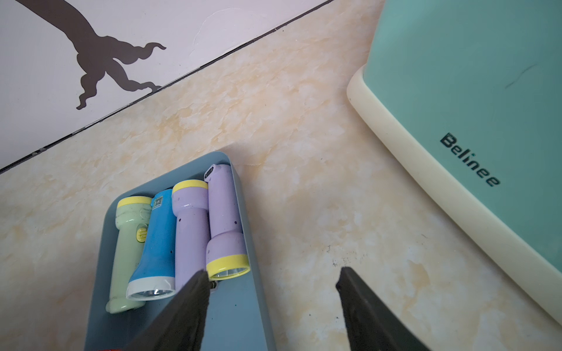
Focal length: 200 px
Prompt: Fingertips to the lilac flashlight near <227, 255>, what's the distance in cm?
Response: Approx. 10.9 cm

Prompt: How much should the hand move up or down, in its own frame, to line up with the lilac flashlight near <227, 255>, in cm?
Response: Down 6.6 cm

